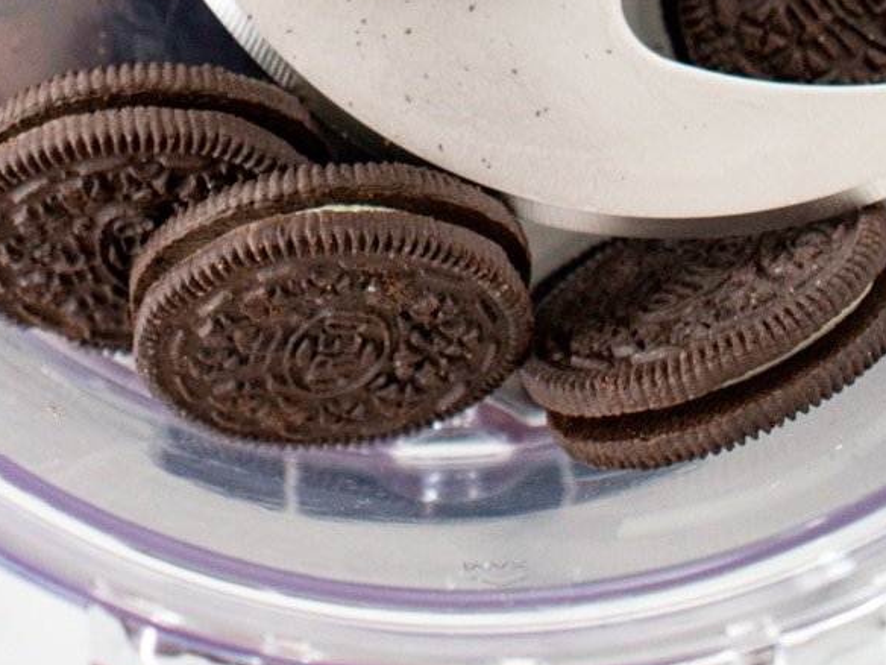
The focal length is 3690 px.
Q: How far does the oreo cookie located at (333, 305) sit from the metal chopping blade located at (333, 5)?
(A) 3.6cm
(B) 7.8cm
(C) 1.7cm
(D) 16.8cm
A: A
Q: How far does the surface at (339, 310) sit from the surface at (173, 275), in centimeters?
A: 1.9cm
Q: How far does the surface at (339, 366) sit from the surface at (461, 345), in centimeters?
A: 1.4cm
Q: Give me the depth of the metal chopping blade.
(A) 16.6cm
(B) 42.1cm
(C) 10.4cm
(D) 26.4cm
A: B
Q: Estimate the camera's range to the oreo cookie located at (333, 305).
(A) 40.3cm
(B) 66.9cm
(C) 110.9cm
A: A
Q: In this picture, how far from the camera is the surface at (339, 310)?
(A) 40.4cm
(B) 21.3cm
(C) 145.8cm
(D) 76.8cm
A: A
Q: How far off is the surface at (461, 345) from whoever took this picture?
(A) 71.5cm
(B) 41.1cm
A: B
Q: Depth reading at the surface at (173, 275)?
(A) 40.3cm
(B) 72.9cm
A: A
